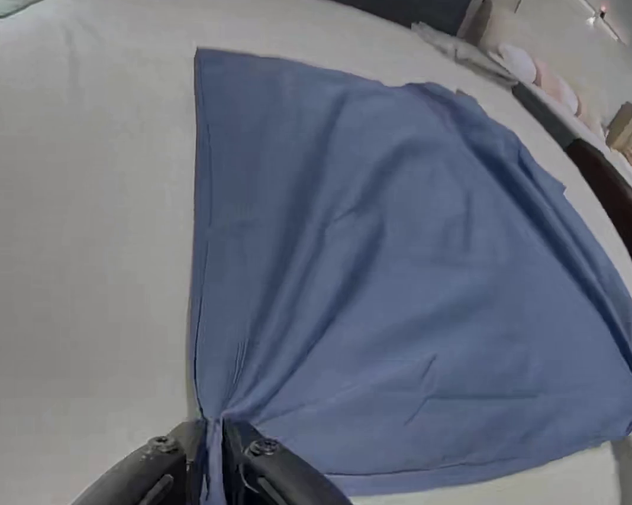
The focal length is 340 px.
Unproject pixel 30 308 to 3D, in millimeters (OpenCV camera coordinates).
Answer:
(-151, 28, 132)

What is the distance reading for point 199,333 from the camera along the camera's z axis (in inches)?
6.37

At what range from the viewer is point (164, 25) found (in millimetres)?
430

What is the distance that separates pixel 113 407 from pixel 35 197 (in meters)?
0.16

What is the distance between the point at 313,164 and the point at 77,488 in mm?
258

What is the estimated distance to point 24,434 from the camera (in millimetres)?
97

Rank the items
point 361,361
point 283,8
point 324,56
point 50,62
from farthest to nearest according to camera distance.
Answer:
point 283,8, point 324,56, point 50,62, point 361,361

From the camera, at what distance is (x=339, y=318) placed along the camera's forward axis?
0.627 feet

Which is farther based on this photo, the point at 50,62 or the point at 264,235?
the point at 50,62

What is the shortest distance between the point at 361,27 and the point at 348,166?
754mm

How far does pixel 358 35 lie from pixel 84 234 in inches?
29.78

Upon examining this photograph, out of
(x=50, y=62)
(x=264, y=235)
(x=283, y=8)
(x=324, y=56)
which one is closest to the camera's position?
(x=264, y=235)

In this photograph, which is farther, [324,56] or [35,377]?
[324,56]

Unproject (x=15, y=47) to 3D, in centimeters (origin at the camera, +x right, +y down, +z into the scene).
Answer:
(-42.0, -34.0, 30.4)

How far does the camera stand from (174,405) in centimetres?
13.7

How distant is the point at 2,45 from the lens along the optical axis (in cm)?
30.2

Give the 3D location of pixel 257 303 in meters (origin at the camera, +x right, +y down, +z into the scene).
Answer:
(-0.031, 0.027, 0.179)

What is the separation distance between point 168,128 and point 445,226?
9.71 inches

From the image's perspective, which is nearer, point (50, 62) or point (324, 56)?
point (50, 62)

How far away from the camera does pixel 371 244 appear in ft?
0.77

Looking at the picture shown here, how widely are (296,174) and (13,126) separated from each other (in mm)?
259

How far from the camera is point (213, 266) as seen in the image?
7.27 inches

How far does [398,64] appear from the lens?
0.61 meters
